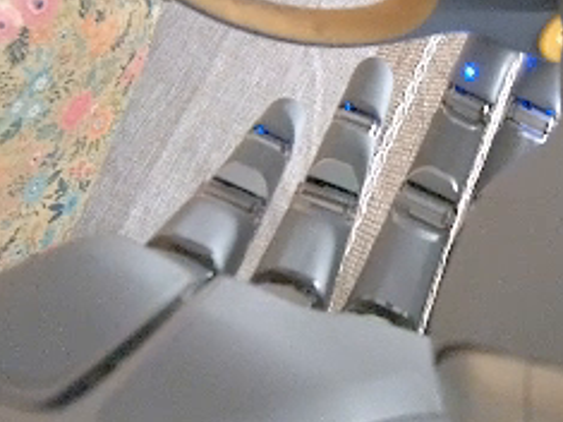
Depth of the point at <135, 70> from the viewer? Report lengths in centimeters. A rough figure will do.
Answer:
37 cm
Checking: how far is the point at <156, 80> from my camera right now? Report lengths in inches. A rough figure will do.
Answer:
22 in
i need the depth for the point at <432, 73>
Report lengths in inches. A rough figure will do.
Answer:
24 in
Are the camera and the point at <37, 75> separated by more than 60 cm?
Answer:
No
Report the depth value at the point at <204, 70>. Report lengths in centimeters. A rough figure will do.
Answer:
57 cm
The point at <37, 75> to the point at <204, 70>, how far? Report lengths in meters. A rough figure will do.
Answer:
0.31 m
